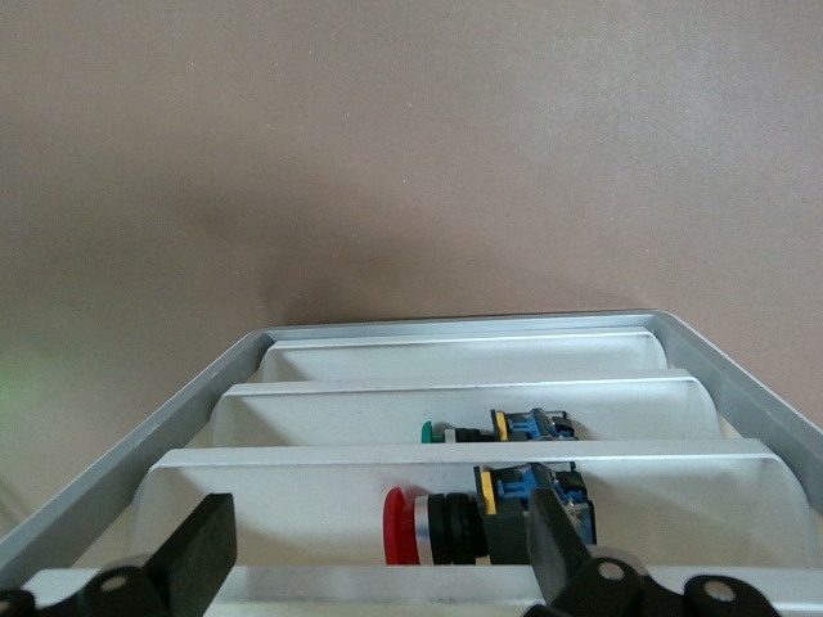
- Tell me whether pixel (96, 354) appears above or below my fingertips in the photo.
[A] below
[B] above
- [B] above
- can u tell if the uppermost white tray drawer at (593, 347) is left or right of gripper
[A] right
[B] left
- [A] right
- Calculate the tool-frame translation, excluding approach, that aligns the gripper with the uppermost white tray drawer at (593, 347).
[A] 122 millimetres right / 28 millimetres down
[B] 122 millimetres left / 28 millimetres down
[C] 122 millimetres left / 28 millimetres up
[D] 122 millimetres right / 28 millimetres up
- [D] 122 millimetres right / 28 millimetres up
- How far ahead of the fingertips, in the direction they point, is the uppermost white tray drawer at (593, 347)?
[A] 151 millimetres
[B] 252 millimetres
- [A] 151 millimetres
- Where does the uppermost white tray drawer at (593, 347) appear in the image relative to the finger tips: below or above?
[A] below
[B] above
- [B] above
